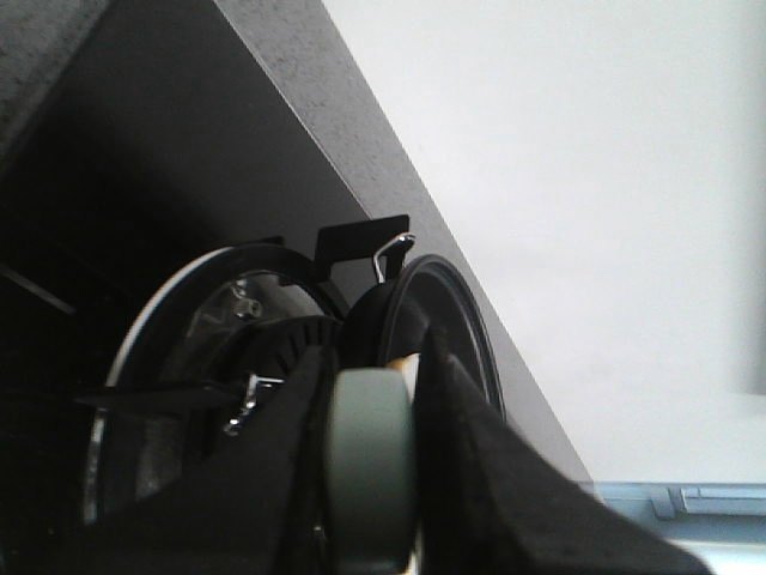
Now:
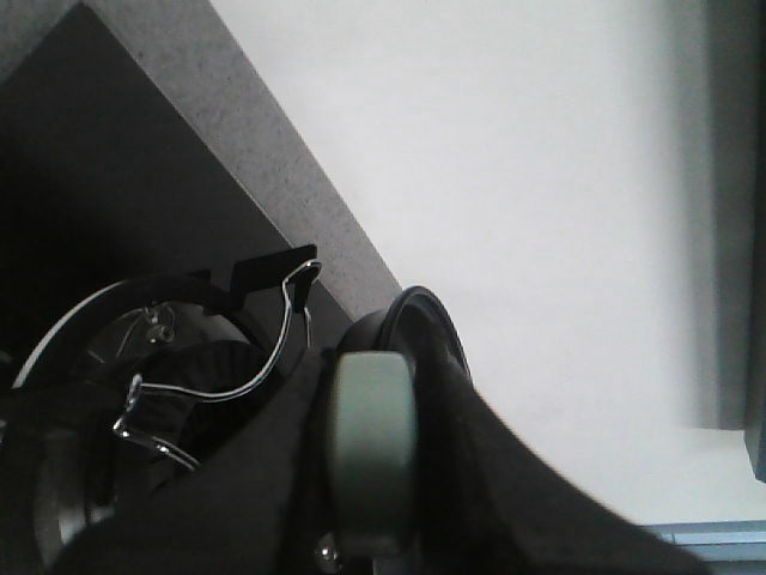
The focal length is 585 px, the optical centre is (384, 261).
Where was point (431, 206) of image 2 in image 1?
[501, 165]
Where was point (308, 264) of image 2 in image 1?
[401, 237]
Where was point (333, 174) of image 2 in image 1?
[399, 127]
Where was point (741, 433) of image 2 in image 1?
out of view
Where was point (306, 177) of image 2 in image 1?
[374, 132]
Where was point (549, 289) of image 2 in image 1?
[617, 254]
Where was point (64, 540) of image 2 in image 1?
hidden
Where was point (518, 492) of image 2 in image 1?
on the gripper
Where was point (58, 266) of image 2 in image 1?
[149, 236]
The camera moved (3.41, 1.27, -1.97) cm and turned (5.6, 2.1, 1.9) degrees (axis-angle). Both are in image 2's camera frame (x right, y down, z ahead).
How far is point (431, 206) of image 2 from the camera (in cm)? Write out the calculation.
Match in image 1: (501, 165)
Lens distortion: small
With the camera's turn undone = (501, 165) rotated by (-5.6, -2.1, -1.9) degrees = (475, 220)
Parallax in x = 475 - 431 = 44 px
Pixels from centre = 475 - 384 = 91 px
Depth = (focal length * move right - pixels from centre * move ahead) / parallax = (585 * 3.41 - 91 * (-1.97)) / 44 = (1994.85 - (-179.27)) / 44 = 2174.12 / 44 = 49.4 cm
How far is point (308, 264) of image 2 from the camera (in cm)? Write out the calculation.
Match in image 1: (401, 237)
Lens distortion: small
With the camera's turn undone = (401, 237) rotated by (-5.6, -2.1, -1.9) degrees = (380, 294)
Parallax in x = 380 - 308 = 72 px
Pixels from centre = 380 - 384 = -4 px
Depth = (focal length * move right - pixels from centre * move ahead) / parallax = (585 * 3.41 - (-4) * (-1.97)) / 72 = (1994.85 - 7.88) / 72 = 1986.97 / 72 = 27.6 cm
